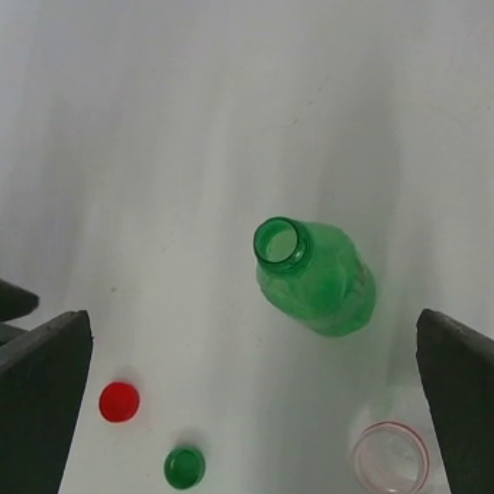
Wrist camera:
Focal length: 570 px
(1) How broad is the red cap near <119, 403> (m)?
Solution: 0.034 m
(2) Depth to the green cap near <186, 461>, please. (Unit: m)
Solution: 0.433 m
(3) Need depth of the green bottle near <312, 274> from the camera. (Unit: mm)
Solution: 300 mm
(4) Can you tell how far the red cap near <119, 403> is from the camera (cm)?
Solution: 46.4 cm
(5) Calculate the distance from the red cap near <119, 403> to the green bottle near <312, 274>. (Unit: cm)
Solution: 24.3 cm
